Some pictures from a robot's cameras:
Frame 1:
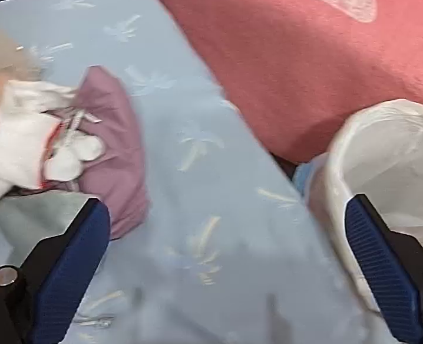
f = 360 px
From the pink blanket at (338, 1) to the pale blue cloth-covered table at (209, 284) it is 35.3 cm.
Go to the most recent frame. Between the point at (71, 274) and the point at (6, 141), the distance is 18.5 cm.
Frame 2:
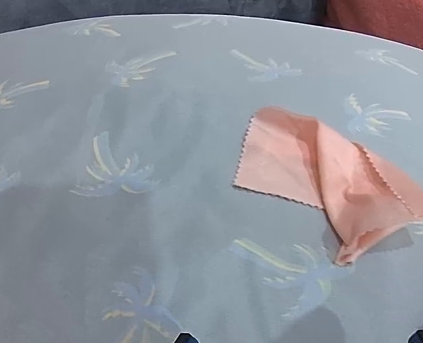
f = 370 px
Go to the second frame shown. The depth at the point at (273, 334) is 13.3 cm.
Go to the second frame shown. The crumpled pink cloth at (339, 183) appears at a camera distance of 17.8 cm.
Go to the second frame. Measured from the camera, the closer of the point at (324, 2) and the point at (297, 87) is the point at (297, 87).
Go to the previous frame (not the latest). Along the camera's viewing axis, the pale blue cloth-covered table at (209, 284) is 24.5 cm out.
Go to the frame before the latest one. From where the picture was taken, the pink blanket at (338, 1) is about 38.6 cm away.
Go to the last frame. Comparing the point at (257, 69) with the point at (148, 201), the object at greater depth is the point at (257, 69).
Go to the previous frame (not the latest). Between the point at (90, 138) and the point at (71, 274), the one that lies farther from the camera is the point at (90, 138).
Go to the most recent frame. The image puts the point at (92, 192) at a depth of 17.7 cm.
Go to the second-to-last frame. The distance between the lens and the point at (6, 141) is 23.2 cm.
